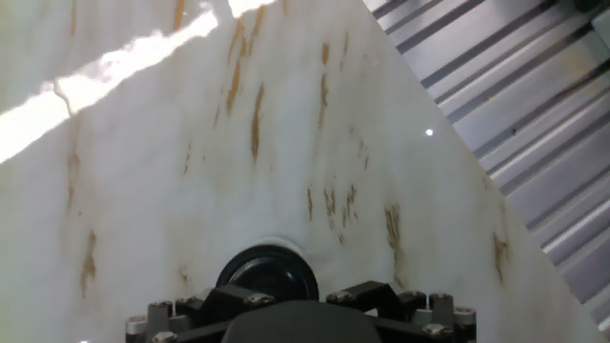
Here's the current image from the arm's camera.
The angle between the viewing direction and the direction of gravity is 7 degrees.
